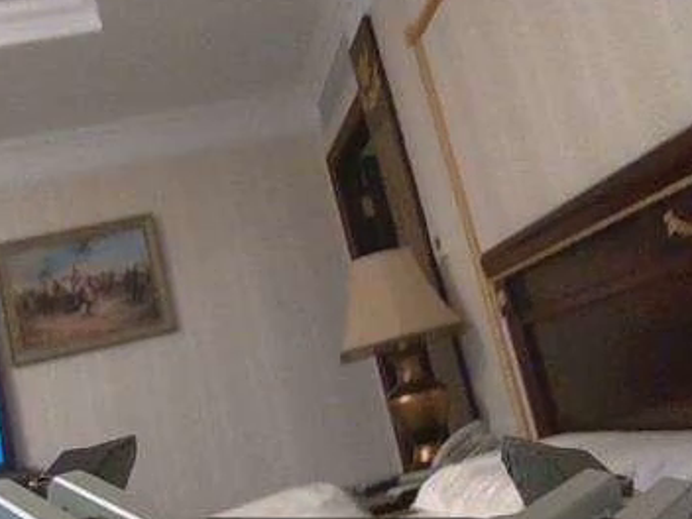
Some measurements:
camera to the spot at (337,89) distance pls
Reply in plain English.
In this image, the depth of the spot at (337,89) is roughly 3.56 m.
I want to know how far the spot at (439,20) is from the camera. Reply in plain English.
The camera's distance to the spot at (439,20) comes out to 2.32 m.
How long would a straight line from the spot at (337,89) to the spot at (246,394) be? Reply in plain English.
Measured point to point, the spot at (337,89) and the spot at (246,394) are 1.49 m apart.
Tell me if the spot at (492,362) is beyond 4.6 m from the camera. True or false?
False
How far into the scene is the spot at (445,260), counting from the camera? Reply in plain English.
The spot at (445,260) appears at a camera distance of 2.66 m.
Which one is more in the foreground, the spot at (97,56) or the spot at (246,394)? Reply in plain English.
The nearer to the camera, of the spot at (97,56) and the spot at (246,394), is the spot at (97,56).
From the camera, how far is the spot at (323,268)? Reply in plain English.
The spot at (323,268) sits 3.86 m from the camera.
